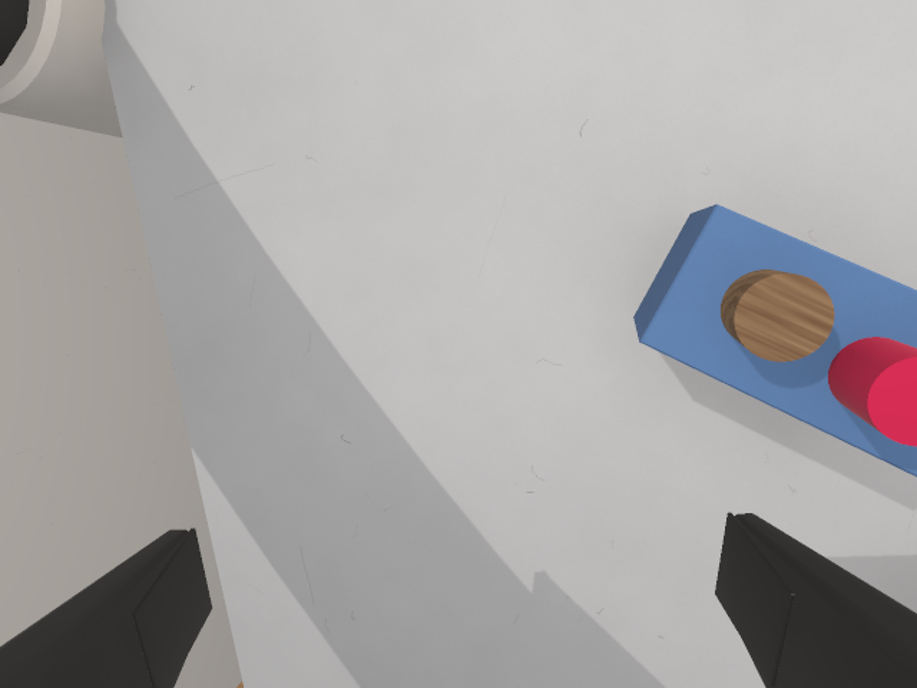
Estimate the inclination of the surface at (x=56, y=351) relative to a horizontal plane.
90 deg
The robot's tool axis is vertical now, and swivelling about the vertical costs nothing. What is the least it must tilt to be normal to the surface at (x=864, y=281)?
0 deg
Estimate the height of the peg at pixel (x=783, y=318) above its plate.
1.6 cm
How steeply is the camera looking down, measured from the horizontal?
71 deg
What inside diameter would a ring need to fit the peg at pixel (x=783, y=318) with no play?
1.8 cm
